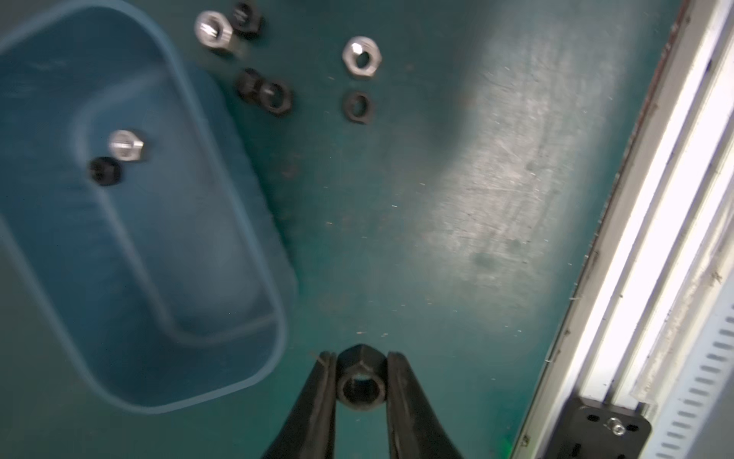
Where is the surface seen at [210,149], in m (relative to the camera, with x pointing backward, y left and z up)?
(-0.153, 0.091, 0.041)

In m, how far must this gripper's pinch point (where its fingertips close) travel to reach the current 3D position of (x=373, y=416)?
0.205

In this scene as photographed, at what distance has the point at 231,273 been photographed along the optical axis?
232 millimetres

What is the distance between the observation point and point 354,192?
21.4 cm

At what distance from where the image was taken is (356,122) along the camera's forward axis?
202mm

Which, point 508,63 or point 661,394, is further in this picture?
point 661,394

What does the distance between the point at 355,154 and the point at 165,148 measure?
159mm

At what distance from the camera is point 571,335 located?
227 mm

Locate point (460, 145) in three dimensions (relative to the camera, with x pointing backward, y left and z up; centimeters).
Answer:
(-20.3, -7.7, 5.7)

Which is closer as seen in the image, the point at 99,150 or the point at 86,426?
the point at 99,150

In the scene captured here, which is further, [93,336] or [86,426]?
[86,426]

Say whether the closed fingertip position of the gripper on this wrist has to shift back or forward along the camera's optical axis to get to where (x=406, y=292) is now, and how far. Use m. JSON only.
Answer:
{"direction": "forward", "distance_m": 0.133}

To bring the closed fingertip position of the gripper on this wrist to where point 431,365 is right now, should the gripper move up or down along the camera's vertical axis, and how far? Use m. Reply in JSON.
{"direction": "down", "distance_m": 0.075}

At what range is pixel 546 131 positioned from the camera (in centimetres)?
19.7

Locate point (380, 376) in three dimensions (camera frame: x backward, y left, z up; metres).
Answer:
(-0.086, -0.006, -0.048)

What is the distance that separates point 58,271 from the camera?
7.44 inches

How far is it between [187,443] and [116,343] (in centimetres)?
14.4

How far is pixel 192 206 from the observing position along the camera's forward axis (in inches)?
8.76

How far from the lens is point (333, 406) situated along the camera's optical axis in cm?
8.2

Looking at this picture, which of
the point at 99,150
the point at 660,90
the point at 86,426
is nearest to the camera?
the point at 660,90

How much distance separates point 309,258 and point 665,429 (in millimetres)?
337

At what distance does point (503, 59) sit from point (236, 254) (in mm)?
260

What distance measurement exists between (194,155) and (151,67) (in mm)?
67

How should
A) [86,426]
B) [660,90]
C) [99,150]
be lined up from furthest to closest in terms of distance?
[86,426]
[99,150]
[660,90]

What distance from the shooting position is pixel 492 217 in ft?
0.695

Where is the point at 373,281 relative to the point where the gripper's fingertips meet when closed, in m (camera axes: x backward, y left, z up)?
(-0.133, -0.009, 0.001)

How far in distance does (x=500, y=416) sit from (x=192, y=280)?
12.38 inches
